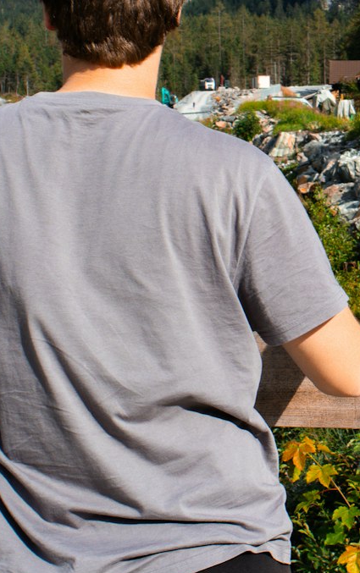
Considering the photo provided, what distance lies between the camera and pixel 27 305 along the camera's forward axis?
145cm

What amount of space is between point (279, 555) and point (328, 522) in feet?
11.2

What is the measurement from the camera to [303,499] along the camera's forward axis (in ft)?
15.9

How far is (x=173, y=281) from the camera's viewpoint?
143 cm

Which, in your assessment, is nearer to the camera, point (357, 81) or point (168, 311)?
point (168, 311)

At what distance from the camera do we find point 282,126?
3479cm

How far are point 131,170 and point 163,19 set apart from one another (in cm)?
32

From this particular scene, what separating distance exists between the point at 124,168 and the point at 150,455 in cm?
46

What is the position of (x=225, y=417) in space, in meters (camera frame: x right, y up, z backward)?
(0.07, -0.22, -1.57)

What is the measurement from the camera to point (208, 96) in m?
79.0

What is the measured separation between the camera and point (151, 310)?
1.44m

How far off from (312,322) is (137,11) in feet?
1.95

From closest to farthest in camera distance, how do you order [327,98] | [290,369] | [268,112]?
1. [290,369]
2. [268,112]
3. [327,98]

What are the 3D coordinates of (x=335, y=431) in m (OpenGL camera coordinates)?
(1.02, -0.94, -6.29)

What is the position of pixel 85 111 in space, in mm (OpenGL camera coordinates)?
(-152, 283, -1442)

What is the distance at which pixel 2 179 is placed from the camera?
1446 mm

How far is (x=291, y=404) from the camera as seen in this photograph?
6.54 ft

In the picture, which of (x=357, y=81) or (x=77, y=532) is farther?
(x=357, y=81)

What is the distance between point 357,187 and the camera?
15097 mm

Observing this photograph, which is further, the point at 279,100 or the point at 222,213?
the point at 279,100

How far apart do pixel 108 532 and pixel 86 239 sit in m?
0.47

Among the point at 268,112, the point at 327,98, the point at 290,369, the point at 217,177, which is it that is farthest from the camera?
the point at 327,98

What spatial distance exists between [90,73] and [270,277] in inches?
18.0
